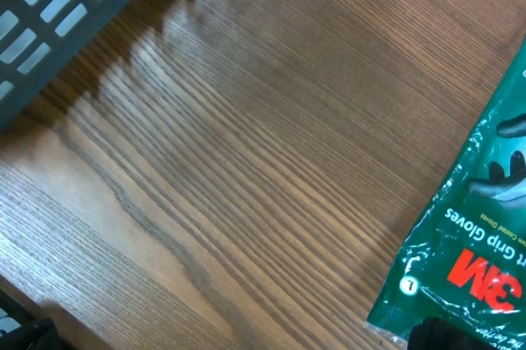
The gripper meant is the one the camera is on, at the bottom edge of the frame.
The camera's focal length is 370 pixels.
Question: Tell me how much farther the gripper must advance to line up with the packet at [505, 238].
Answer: 17.6 cm

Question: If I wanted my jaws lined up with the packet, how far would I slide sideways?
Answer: right: 20.7 cm

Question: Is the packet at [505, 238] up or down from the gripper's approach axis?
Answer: down

